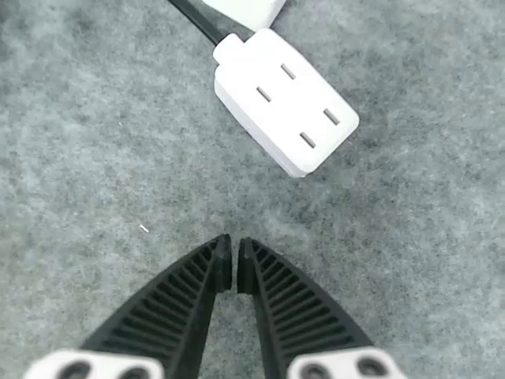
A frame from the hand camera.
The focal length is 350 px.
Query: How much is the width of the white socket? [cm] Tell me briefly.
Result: Maybe 3.4 cm.
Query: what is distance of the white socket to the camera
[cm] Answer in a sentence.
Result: I'd say 12.6 cm.
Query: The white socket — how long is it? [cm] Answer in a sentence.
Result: I make the white socket about 5.8 cm.
